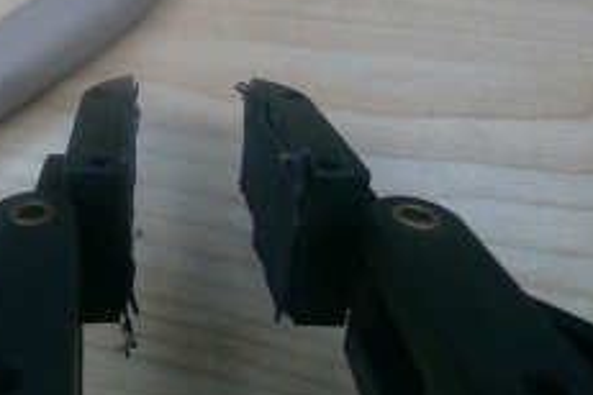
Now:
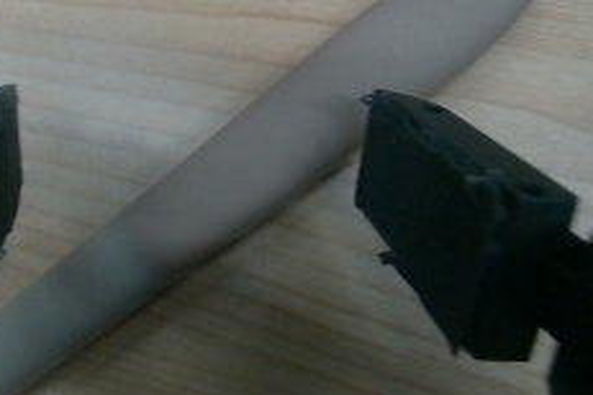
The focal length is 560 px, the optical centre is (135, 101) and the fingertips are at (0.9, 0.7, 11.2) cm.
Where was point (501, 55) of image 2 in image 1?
[152, 40]
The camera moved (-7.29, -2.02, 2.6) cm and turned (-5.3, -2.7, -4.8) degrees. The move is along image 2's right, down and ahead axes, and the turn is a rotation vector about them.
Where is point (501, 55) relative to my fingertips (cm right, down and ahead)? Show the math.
Match in image 1: (152, 40)
Lens distortion: small
Without the rotation = (152, 40) rotated by (5.3, 2.7, 4.8) degrees = (186, -11)
Parallax in x = 186 - 501 = -315 px
Pixels from centre = 186 - 135 = 51 px
Depth = (focal length * move right - pixels from centre * move ahead) / parallax = (560 * (-7.29) - 51 * 2.6) / (-315) = (-4082.4 - 132.6) / (-315) = -4215 / (-315) = 13.4 cm
Right of the camera = (x - centre x) * depth / focal length = (501 - 135) * 13.4 / 560 = 8.8 cm
Down from the camera = (y - centre y) * depth / focal length = (55 - 101) * 13.4 / 560 = -1.1 cm
Offset = (right, down, depth) - fingertips = (8.8, -1.1, 13.4) - (0.9, 0.7, 11.2) = (7.9, -1.8, 2.2) cm
If I closed now, would that point be between the fingertips? no
